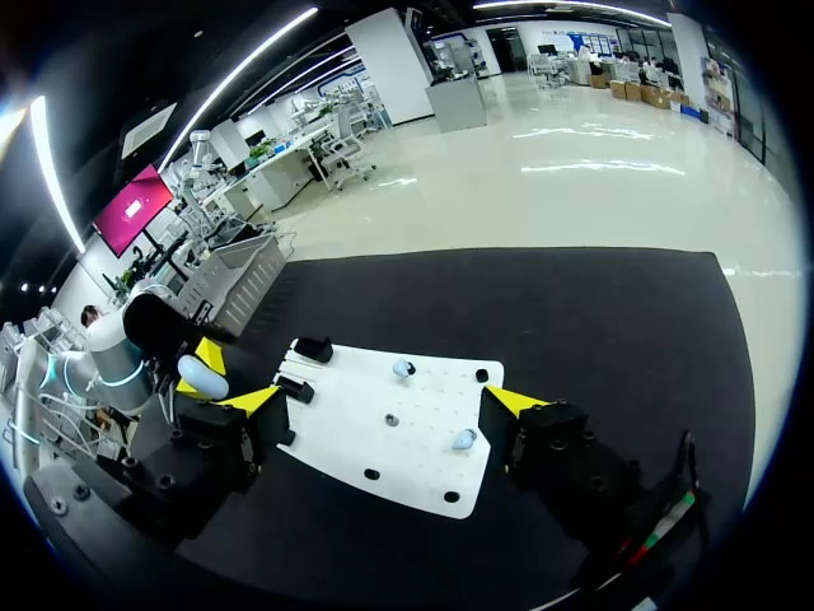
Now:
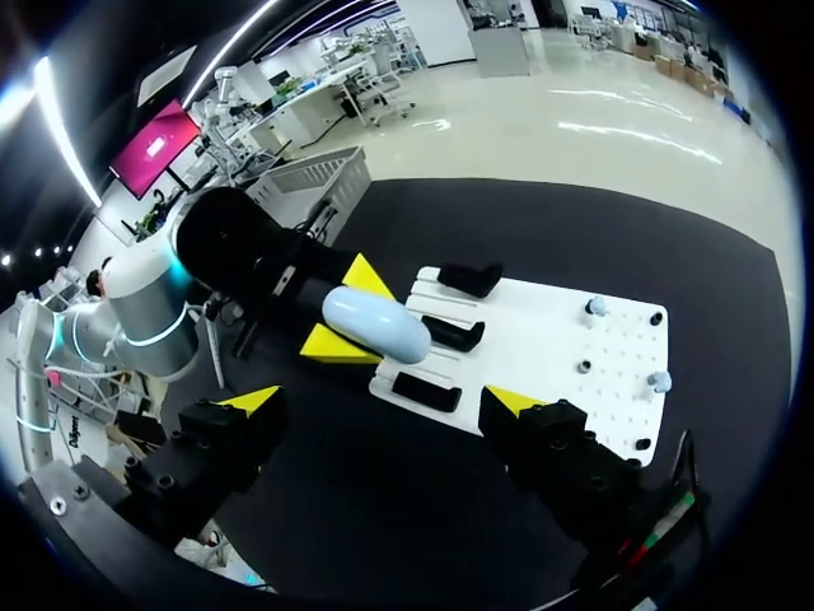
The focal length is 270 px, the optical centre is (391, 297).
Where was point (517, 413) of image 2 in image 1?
on the gripper
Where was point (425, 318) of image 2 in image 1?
[280, 378]
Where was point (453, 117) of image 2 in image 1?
[412, 177]
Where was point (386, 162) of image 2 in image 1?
[346, 226]
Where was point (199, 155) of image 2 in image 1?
[177, 214]
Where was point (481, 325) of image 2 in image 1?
[306, 383]
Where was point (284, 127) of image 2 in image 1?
[256, 191]
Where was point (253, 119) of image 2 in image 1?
[229, 180]
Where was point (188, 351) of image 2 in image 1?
[145, 395]
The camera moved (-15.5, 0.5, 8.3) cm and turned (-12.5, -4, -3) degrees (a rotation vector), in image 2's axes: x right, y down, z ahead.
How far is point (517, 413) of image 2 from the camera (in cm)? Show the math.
Match in image 1: it moves with the camera, so can't triangulate
Depth by eye: about 7.7 cm
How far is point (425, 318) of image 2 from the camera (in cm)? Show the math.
Match in image 1: (280, 378)
Lens distortion: too large to triangulate
Depth by eye: about 25.4 cm
